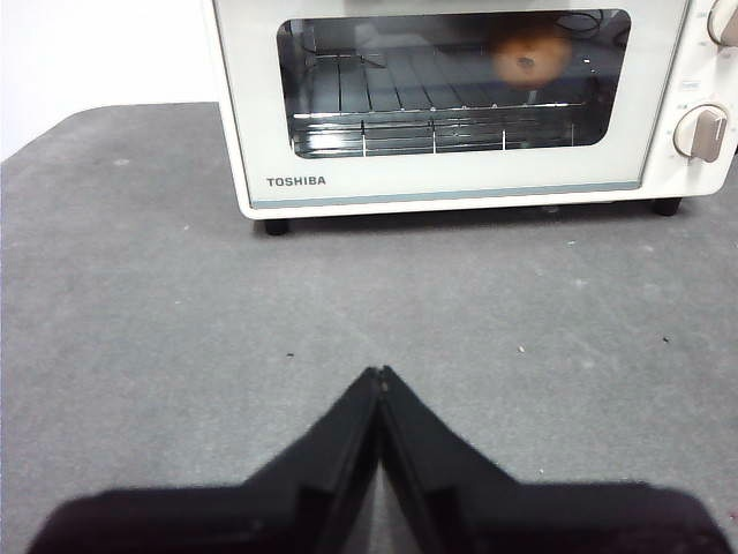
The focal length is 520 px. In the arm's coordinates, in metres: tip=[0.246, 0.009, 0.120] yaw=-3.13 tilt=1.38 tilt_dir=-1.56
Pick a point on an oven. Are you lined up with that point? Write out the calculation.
Oven: pixel (462, 173)
Spot straight below the gripper: below the picture
Error right in the picture ~ 0.060 m
Error up in the picture ~ 0.270 m
Picture right, in the arm's axes = (cos(yaw), sin(yaw)) = (cos(-3.13), sin(-3.13)) = (-1.000, -0.012)
Picture up, in the arm's axes = (-sin(yaw), cos(yaw)) = (0.012, -1.000)
Move = error right * picture right + error up * picture up = 0.060 * (-1.000, -0.012) + 0.270 * (0.012, -1.000) = (-0.057, -0.271) m
Target = tip + move = (0.246, 0.009) + (-0.057, -0.271) = (0.189, -0.262) m
Length of the move = sqrt((-0.057)**2 + (-0.271)**2) = 0.277 m
Lined up (within 0.02 m)? 0.277 >= 0.02, so no
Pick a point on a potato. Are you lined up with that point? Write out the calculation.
Potato: pixel (528, 55)
Spot straight below the gripper: below the picture
Error right in the picture ~ 0.096 m
Error up in the picture ~ 0.270 m
Picture right, in the arm's axes = (cos(yaw), sin(yaw)) = (cos(-3.13), sin(-3.13)) = (-1.000, -0.012)
Picture up, in the arm's axes = (-sin(yaw), cos(yaw)) = (0.012, -1.000)
Move = error right * picture right + error up * picture up = 0.096 * (-1.000, -0.012) + 0.270 * (0.012, -1.000) = (-0.093, -0.271) m
Target = tip + move = (0.246, 0.009) + (-0.093, -0.271) = (0.153, -0.262) m
Length of the move = sqrt((-0.093)**2 + (-0.271)**2) = 0.287 m
Lined up (within 0.02 m)? 0.287 >= 0.02, so no
